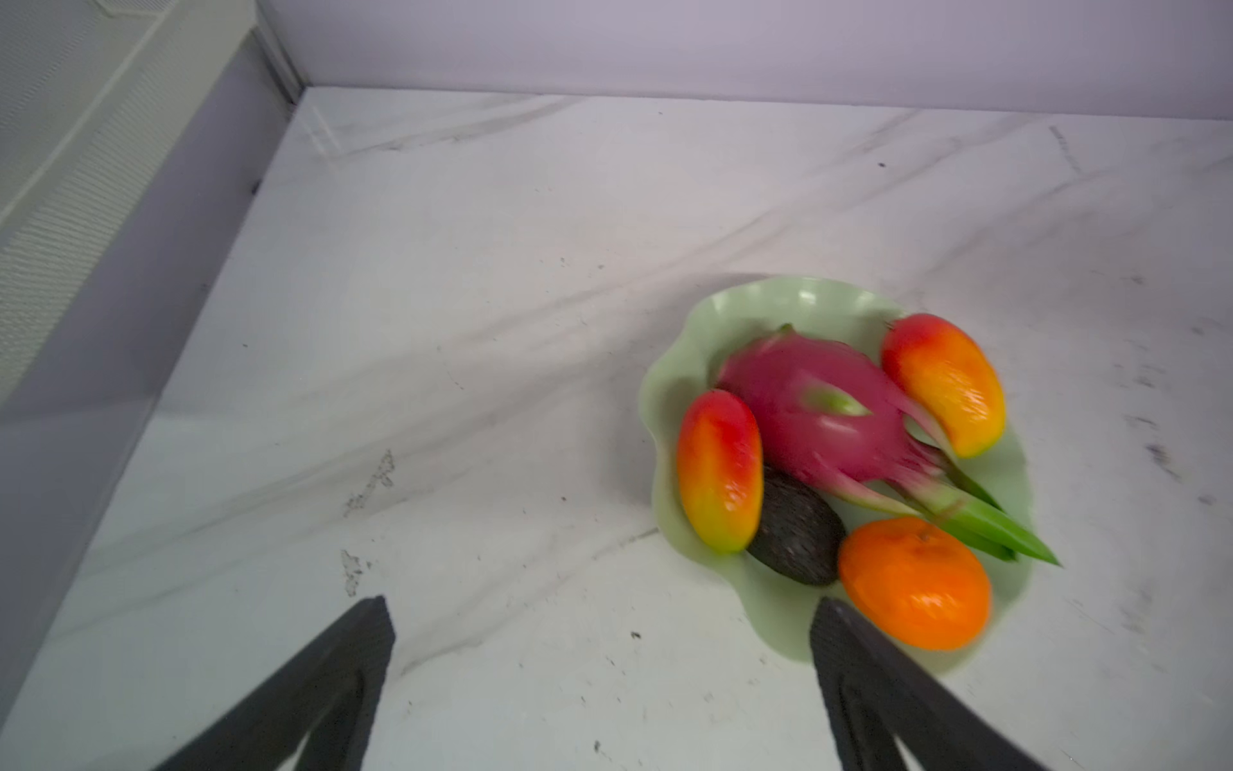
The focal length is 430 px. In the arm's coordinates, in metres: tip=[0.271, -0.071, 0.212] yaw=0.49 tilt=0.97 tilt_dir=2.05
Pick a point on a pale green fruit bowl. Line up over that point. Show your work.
Pale green fruit bowl: pixel (828, 309)
Going straight down, the gripper lands at: (599, 633)
Offset right in the image ~ 0.163 m
Offset up in the image ~ 0.186 m
Image right, in the arm's axes = (cos(yaw), sin(yaw)) = (cos(0.49), sin(0.49)) = (0.882, 0.471)
Image up, in the arm's axes = (-sin(yaw), cos(yaw)) = (-0.471, 0.882)
Move = offset right * image right + offset up * image up = 0.163 * (0.882, 0.471) + 0.186 * (-0.471, 0.882) = (0.056, 0.241) m
Target = tip + move = (0.271, -0.071) + (0.056, 0.241) = (0.327, 0.170) m
Length of the move = sqrt(0.056**2 + 0.241**2) = 0.247 m
Lined up to begin with (within 0.02 m)? 0.247 >= 0.02, so no
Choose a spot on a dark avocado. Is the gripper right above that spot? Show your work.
Dark avocado: pixel (798, 536)
Going straight down, the gripper lands at: (599, 633)
Offset right in the image ~ 0.113 m
Offset up in the image ~ 0.043 m
Image right, in the arm's axes = (cos(yaw), sin(yaw)) = (cos(0.49), sin(0.49)) = (0.882, 0.471)
Image up, in the arm's axes = (-sin(yaw), cos(yaw)) = (-0.471, 0.882)
Move = offset right * image right + offset up * image up = 0.113 * (0.882, 0.471) + 0.043 * (-0.471, 0.882) = (0.079, 0.091) m
Target = tip + move = (0.271, -0.071) + (0.079, 0.091) = (0.350, 0.020) m
Length of the move = sqrt(0.079**2 + 0.091**2) = 0.121 m
Lined up (within 0.02 m)? 0.121 >= 0.02, so no
